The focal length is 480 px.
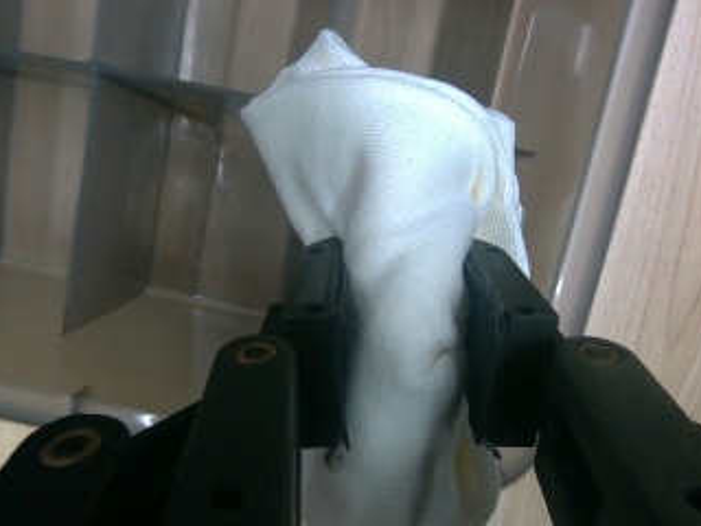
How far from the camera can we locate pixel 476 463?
0.095 m

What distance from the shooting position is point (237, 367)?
69 millimetres

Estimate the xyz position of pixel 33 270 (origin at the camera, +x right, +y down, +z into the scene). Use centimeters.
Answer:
(-12.2, 0.3, 18.3)

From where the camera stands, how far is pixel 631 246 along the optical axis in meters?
0.173

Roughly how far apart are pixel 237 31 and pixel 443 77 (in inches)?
2.95

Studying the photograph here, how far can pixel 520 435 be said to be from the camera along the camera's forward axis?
8.0cm

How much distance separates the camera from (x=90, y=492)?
0.169ft

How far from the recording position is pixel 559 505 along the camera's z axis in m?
0.068

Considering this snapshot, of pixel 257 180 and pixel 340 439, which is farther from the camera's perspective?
pixel 257 180

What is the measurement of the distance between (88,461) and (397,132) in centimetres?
7.4

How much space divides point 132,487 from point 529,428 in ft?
0.199

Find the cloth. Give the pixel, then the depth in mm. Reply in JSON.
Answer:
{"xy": [399, 231], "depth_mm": 90}

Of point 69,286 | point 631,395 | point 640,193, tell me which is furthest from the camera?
point 640,193

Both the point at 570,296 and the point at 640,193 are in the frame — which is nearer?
the point at 570,296

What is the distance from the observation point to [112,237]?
152 millimetres

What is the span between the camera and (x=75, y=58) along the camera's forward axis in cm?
17.4

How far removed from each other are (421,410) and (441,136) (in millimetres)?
53

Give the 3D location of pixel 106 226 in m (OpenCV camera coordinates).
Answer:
(-0.075, -0.011, 0.147)
